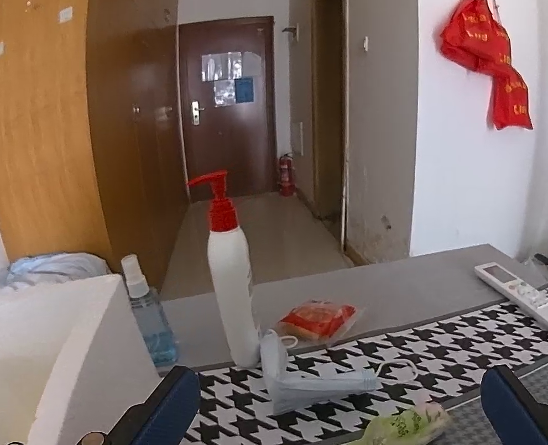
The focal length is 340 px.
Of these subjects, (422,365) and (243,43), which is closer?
(422,365)

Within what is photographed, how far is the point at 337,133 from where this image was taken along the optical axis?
2.668m

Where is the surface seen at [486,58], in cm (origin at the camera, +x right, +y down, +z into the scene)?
(78.0, -68.5, 103.5)

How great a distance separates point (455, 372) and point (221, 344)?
264 mm

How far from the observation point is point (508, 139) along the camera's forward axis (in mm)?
1270

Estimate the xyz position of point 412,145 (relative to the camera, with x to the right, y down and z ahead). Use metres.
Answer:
(0.542, -0.322, 1.265)

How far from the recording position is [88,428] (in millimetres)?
116

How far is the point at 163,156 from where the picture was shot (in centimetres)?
261.0

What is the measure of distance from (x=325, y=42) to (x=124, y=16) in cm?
155.7

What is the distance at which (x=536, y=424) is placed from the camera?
0.054 meters

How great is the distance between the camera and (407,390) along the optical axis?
276mm

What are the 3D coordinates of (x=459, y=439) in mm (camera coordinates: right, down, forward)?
(149, 180, 210)

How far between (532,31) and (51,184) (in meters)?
2.235

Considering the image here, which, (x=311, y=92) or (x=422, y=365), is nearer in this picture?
(x=422, y=365)

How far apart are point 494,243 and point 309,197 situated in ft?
6.134

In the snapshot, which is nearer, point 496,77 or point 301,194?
point 496,77

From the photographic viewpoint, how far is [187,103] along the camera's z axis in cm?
349.1

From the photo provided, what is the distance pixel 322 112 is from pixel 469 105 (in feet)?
4.991

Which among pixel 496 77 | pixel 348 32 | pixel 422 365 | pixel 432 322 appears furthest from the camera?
pixel 348 32

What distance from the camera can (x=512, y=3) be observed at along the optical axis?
1.040 meters

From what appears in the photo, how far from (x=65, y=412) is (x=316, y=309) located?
313 mm

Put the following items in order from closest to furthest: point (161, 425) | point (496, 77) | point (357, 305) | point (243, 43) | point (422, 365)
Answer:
point (161, 425) → point (422, 365) → point (357, 305) → point (496, 77) → point (243, 43)

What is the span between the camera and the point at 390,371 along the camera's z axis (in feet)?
0.997
